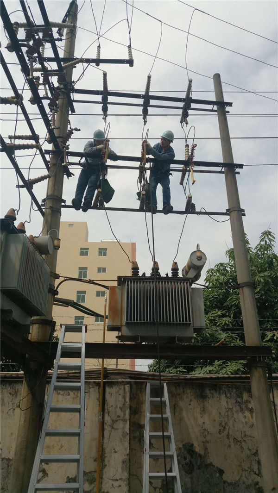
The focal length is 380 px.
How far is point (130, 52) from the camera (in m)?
7.406
